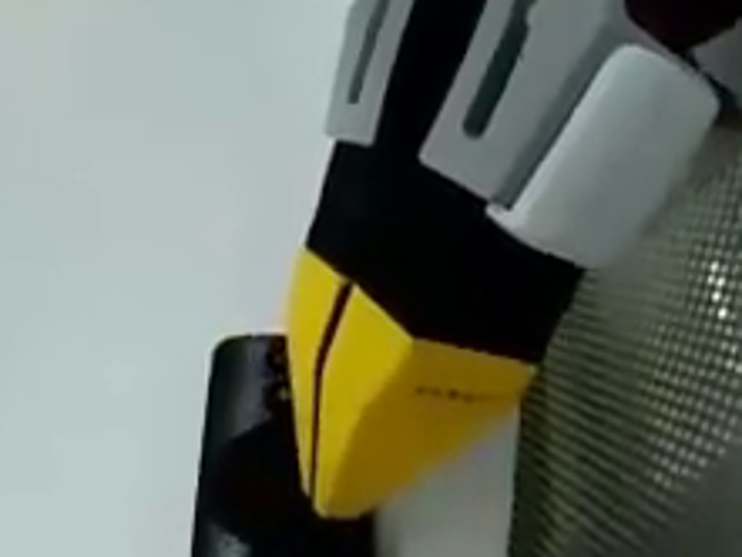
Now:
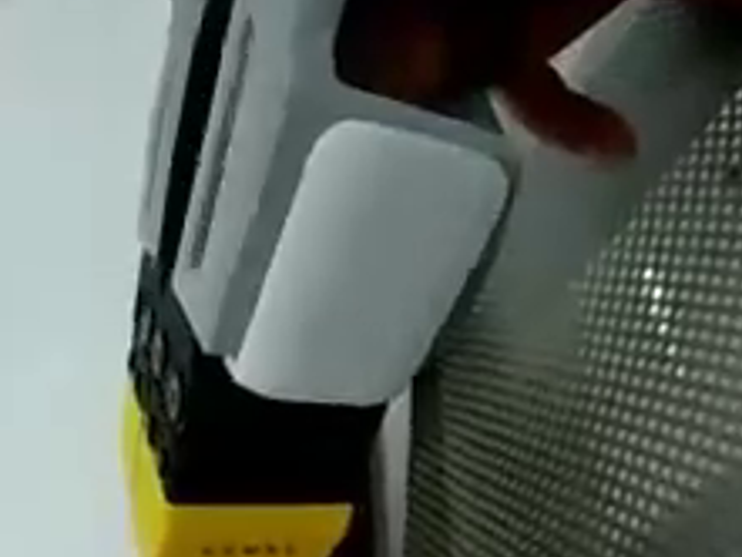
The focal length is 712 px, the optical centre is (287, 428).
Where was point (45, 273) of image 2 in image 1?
[182, 171]
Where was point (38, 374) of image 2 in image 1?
[179, 253]
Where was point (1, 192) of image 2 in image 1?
[135, 101]
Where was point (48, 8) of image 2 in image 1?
out of view
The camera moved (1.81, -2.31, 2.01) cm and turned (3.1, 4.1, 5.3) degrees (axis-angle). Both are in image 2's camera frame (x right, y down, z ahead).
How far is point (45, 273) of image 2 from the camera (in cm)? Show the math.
Match in image 1: (182, 171)
Lens distortion: too large to triangulate
Depth by eye ≈ 22.6 cm
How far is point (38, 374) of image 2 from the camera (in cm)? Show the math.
Match in image 1: (179, 253)
Lens distortion: too large to triangulate
Depth by eye ≈ 19.5 cm
